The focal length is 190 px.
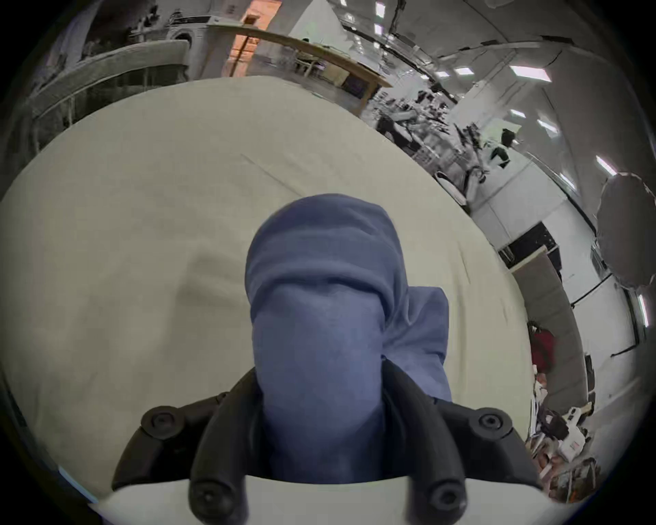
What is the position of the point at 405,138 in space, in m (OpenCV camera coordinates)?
(1.353, -2.192, 2.804)

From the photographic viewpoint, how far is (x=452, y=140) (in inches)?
105.94

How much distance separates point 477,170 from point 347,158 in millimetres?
2543

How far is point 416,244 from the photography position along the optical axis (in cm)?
30.4

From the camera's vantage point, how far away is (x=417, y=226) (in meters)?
0.346

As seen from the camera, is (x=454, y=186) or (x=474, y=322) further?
(x=454, y=186)

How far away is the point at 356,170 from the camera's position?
34.4 centimetres

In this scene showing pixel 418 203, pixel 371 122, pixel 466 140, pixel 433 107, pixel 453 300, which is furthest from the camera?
pixel 371 122

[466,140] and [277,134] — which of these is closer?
[277,134]

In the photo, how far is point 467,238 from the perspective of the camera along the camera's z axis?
56.8 centimetres

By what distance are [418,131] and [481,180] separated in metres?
2.603

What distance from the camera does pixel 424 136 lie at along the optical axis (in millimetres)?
3444

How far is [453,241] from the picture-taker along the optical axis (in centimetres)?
44.1

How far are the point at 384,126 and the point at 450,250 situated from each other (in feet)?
11.199

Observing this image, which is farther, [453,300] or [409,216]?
[409,216]

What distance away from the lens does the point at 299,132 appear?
0.330 meters

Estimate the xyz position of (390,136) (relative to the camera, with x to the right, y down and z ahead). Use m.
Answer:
(1.103, -2.241, 2.856)

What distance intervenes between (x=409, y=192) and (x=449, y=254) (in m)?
0.187

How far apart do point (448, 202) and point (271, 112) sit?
0.729 meters

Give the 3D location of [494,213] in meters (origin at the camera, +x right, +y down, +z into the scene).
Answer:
(2.729, -0.822, 2.347)

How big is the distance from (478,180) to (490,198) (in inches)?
41.29

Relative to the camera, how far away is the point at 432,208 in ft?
1.568

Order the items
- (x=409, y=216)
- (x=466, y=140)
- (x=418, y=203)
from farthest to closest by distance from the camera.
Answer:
(x=466, y=140)
(x=418, y=203)
(x=409, y=216)
